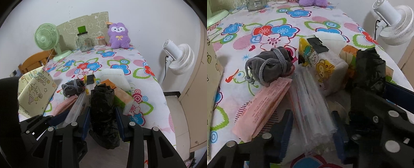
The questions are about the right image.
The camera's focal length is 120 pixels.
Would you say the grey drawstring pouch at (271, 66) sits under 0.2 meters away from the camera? yes
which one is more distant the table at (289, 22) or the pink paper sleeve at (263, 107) table
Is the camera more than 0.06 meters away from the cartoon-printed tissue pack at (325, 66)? yes
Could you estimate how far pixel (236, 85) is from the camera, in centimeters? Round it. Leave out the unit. 16
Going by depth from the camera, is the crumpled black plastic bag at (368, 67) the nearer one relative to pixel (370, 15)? yes
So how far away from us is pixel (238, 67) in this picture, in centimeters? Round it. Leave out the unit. 18
